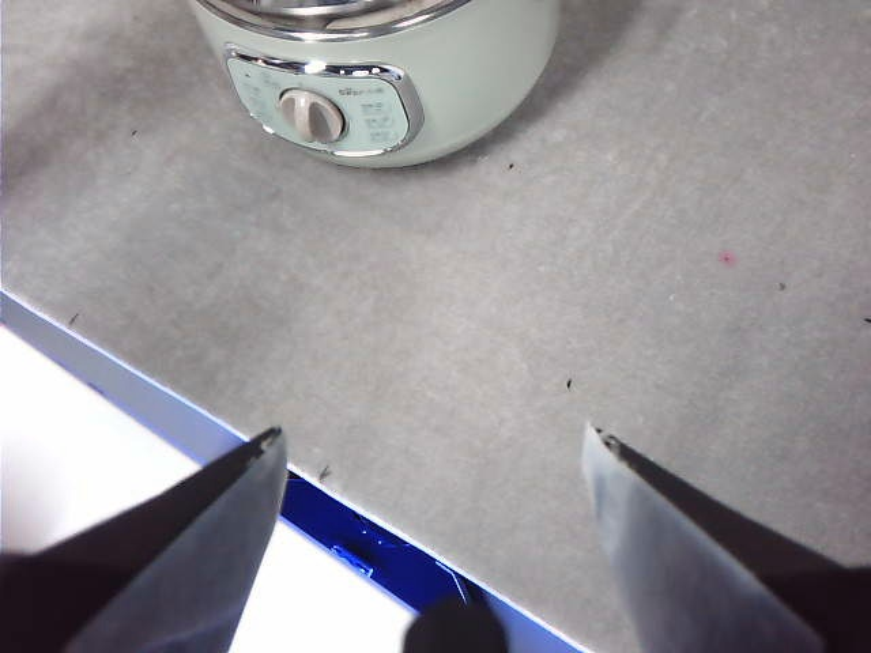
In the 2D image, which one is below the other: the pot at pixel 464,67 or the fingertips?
the fingertips

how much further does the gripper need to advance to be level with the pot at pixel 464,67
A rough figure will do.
27 cm

